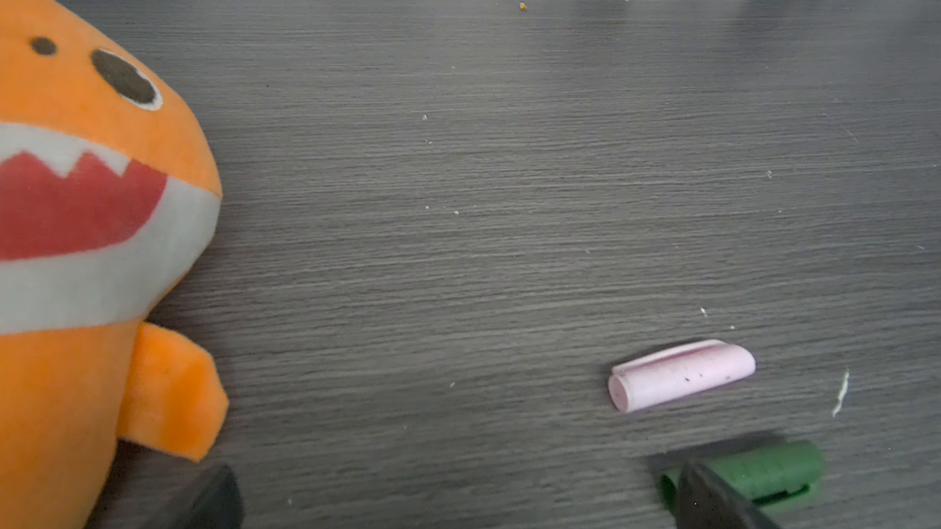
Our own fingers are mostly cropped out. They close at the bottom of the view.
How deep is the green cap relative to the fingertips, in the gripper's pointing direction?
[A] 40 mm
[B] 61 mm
A
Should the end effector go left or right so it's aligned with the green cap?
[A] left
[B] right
B
